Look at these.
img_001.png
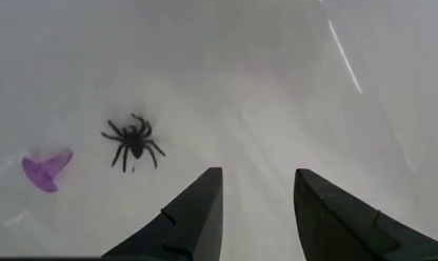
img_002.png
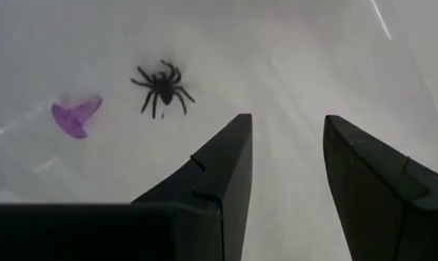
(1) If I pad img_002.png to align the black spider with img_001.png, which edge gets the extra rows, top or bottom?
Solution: top
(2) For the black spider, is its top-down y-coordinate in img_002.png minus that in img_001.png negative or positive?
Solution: negative
